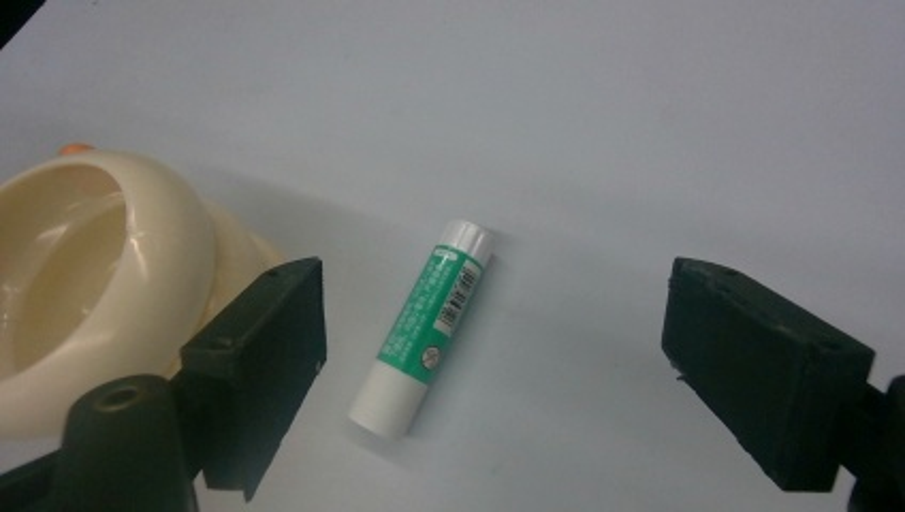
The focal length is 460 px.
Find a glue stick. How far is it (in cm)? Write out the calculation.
Pixel: (417, 346)
Edge pixels: (373, 429), (477, 226)
Size in the image = sqrt((477 - 373)^2 + (429 - 226)^2) = 228 px
Physical size: about 9.3 cm
Distance = focal length * physical size / size in the image = 460 * 9.3 / 228 = 18.8 cm
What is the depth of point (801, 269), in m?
0.19
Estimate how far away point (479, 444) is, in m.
0.19
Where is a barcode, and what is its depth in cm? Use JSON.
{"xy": [457, 299], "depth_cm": 19.4}
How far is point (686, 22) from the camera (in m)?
0.25
